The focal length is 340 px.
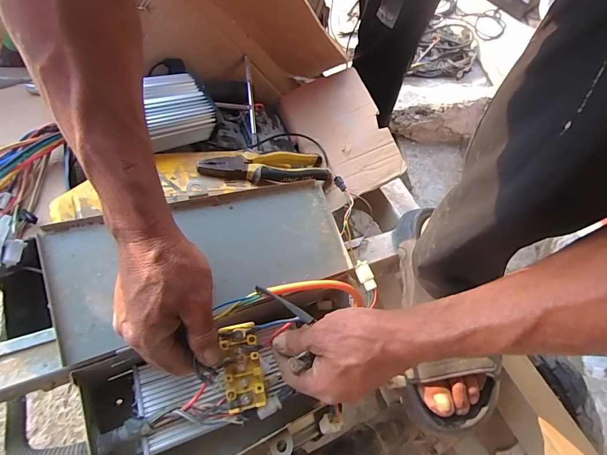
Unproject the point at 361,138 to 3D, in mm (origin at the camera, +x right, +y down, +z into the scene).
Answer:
(91, -140, 543)

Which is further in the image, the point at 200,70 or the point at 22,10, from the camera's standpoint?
the point at 200,70

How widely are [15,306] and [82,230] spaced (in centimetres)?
24.3

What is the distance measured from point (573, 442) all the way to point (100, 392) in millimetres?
530

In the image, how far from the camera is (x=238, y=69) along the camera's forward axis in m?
0.578

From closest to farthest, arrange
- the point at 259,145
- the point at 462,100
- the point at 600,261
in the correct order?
the point at 600,261, the point at 259,145, the point at 462,100

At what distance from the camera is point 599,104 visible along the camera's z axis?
16.5 centimetres

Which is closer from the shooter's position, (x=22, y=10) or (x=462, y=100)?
(x=22, y=10)

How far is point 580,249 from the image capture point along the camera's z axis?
0.759 feet

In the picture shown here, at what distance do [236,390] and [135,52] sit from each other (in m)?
0.310

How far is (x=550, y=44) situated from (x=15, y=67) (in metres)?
0.604

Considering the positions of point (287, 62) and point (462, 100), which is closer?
point (287, 62)

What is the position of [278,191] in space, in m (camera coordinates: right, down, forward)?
(-0.031, -0.045, 0.435)

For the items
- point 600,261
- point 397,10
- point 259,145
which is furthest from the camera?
point 259,145

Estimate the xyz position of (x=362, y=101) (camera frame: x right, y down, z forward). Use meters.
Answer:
(0.098, -0.209, 0.570)

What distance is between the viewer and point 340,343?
0.278m

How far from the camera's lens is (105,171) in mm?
241

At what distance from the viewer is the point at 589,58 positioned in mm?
169

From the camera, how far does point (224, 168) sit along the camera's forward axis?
45.1 cm

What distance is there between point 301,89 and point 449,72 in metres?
0.627

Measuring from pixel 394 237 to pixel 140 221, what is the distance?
1.140 ft

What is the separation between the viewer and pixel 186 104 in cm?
44.6

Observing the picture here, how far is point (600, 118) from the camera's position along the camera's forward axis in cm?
16.5
